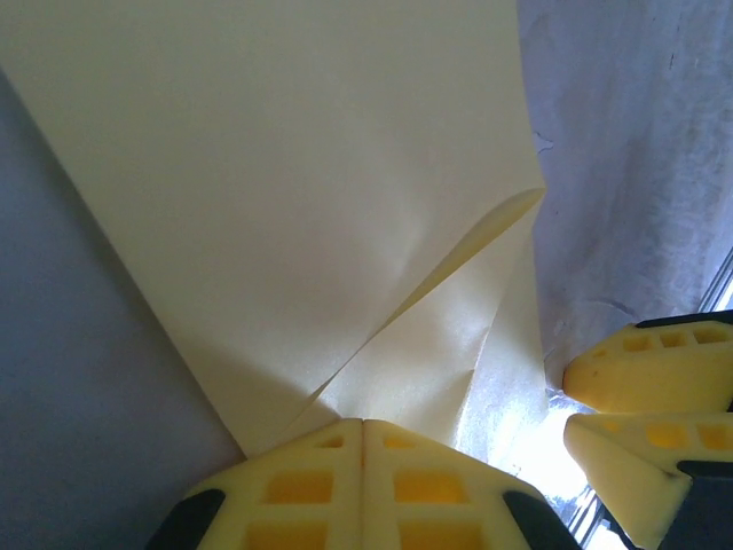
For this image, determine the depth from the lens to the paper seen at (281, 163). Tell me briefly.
Maybe 6.8 centimetres.
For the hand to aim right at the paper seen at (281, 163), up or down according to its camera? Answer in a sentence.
The gripper should go up.
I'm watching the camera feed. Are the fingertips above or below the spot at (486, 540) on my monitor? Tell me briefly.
The fingertips appear above the spot at (486, 540) in the image.
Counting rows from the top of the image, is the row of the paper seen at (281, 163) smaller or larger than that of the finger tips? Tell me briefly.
The row number is smaller for the paper seen at (281, 163).
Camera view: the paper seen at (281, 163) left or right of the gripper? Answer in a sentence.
I'd say left.
